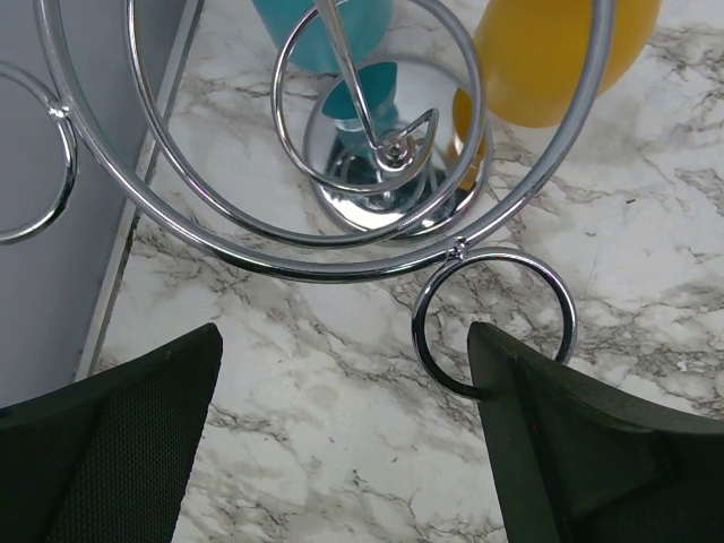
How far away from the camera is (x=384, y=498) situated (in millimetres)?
376

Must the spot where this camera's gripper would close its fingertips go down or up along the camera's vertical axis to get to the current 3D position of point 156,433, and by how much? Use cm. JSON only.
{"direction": "down", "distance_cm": 1.8}

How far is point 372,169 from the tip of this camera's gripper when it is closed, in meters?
0.214

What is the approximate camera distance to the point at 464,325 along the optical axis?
1.179ft

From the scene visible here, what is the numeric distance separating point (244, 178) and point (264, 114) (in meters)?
0.054

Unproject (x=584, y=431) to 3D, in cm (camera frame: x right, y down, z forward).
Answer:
(3.6, 2.6, 7.3)

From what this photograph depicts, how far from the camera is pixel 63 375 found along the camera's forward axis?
0.410 meters

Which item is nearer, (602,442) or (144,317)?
(602,442)

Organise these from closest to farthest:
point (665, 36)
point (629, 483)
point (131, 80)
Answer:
point (629, 483) < point (665, 36) < point (131, 80)

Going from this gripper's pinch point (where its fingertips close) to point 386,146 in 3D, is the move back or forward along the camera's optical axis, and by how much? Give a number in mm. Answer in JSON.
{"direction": "forward", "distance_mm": 169}

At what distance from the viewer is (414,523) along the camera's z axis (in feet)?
1.230

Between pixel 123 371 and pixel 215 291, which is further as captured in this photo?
pixel 215 291

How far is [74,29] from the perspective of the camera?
304mm

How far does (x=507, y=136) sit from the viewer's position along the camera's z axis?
345mm

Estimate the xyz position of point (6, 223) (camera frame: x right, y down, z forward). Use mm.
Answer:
(-250, -38, 304)

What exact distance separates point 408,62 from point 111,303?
1.066 ft

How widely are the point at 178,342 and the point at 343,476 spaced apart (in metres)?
0.300

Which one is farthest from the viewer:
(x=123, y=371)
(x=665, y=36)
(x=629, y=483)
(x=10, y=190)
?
(x=665, y=36)

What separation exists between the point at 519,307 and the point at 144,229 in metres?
0.321

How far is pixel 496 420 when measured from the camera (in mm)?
121

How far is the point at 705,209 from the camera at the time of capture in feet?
1.104

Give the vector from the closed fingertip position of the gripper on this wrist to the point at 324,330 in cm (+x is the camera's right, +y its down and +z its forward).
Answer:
(-2.8, 2.6, 22.1)

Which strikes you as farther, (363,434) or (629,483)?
(363,434)

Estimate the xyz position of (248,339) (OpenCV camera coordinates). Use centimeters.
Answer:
(-10.0, 5.3, 37.7)

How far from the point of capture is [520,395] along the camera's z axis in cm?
10.2

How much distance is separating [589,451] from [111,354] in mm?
414

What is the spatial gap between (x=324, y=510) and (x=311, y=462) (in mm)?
45
